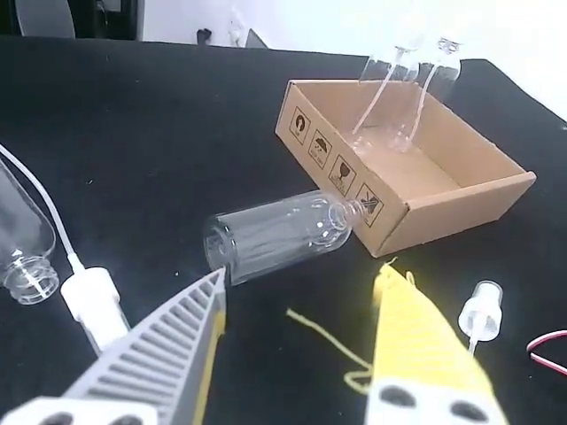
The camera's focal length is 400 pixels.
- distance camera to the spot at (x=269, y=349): 23.7 centimeters.
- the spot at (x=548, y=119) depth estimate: 58.8 centimeters.
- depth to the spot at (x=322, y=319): 25.9 centimeters.
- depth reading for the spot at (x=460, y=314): 27.4 centimeters.
